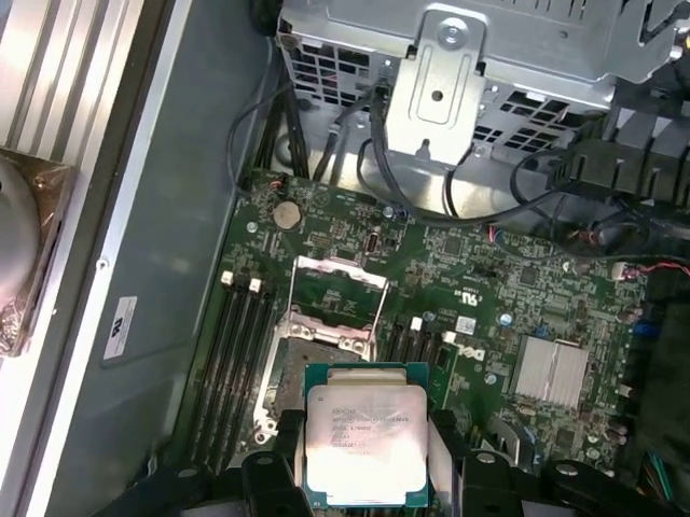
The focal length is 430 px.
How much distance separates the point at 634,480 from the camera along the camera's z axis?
0.925ft

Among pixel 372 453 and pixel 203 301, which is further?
pixel 203 301

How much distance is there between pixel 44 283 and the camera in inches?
13.40

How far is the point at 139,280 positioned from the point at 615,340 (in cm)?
31.4

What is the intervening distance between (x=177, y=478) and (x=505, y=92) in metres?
0.249

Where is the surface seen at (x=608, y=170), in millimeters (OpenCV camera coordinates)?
(148, -52, 236)

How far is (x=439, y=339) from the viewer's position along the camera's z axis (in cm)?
29.9

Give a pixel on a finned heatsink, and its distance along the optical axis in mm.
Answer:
(550,372), 294 mm

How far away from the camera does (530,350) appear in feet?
0.972

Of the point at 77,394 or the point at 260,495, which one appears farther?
the point at 77,394

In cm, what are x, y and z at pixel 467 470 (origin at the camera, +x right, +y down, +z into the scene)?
(3.1, 5.1, 10.5)

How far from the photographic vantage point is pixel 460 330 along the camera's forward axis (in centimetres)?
30.8

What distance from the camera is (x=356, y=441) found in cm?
15.3

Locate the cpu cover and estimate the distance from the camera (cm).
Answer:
(340, 282), 31.2 cm

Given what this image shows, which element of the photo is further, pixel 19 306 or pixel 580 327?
pixel 19 306

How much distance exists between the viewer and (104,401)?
20.7 centimetres

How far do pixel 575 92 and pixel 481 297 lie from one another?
0.143 m

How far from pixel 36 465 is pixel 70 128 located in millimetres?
287

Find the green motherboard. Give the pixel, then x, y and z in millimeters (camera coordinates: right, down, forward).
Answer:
(485,270), at (103, 5, 307)

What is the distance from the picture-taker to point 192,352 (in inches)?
12.25
